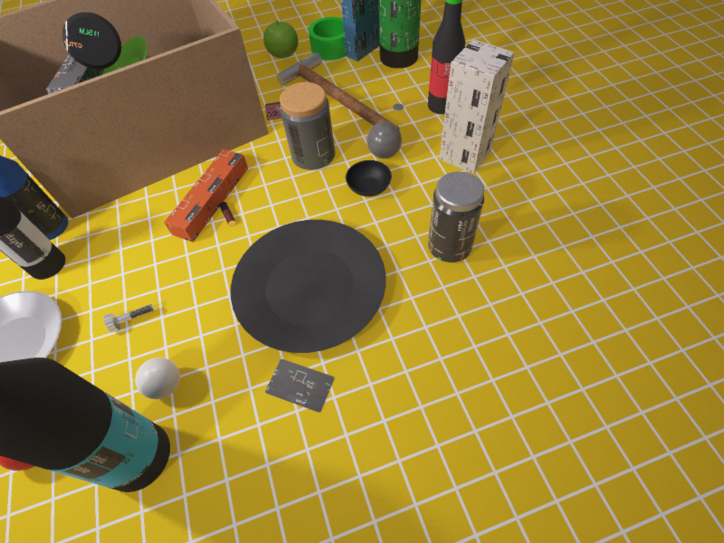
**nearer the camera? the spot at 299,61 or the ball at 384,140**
The ball at 384,140

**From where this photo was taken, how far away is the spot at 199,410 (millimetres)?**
646 mm

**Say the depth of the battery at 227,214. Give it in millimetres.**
819 mm

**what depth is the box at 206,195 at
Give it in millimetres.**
814 mm

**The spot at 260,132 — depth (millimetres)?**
935 mm

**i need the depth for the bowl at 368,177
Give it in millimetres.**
864 mm

